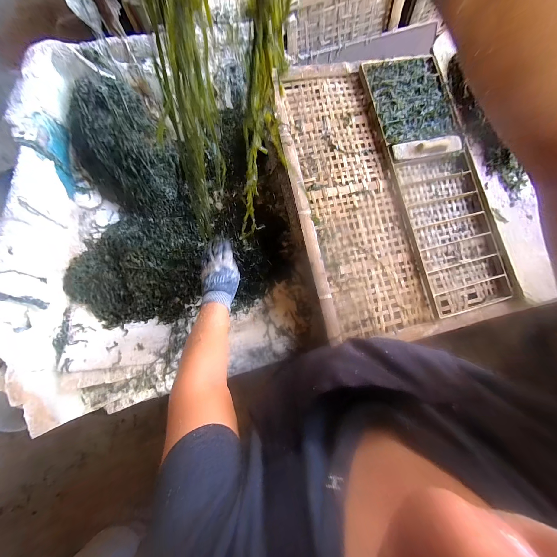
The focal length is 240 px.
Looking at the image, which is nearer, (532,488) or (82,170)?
(532,488)

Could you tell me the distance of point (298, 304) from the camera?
703mm

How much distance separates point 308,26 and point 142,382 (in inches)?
49.08

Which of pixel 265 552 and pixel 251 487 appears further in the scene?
pixel 251 487

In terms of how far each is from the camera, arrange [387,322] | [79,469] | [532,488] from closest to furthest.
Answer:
[532,488] < [387,322] < [79,469]

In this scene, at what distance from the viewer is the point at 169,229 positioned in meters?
0.787

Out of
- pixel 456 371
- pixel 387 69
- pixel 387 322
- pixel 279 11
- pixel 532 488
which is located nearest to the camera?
pixel 532 488

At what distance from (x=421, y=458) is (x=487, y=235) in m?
0.719

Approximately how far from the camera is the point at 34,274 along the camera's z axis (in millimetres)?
595

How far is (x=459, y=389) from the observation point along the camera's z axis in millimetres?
224

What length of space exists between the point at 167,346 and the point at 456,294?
0.802 meters

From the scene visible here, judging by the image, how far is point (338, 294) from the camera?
0.620 metres

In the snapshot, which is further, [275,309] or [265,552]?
[275,309]

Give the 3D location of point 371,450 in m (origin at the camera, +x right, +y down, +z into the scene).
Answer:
(0.083, 0.153, 0.214)

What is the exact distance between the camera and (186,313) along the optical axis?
712mm

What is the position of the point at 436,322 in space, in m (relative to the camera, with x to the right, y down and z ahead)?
(0.414, 0.116, 0.629)

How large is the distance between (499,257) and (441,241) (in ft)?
0.527

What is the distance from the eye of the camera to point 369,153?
0.668 meters

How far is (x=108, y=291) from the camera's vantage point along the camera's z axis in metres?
0.680

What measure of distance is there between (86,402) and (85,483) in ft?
3.733

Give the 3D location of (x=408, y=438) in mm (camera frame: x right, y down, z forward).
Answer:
(112, 138, 207)

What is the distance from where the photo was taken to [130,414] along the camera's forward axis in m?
1.413

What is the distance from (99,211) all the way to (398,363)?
0.980 m
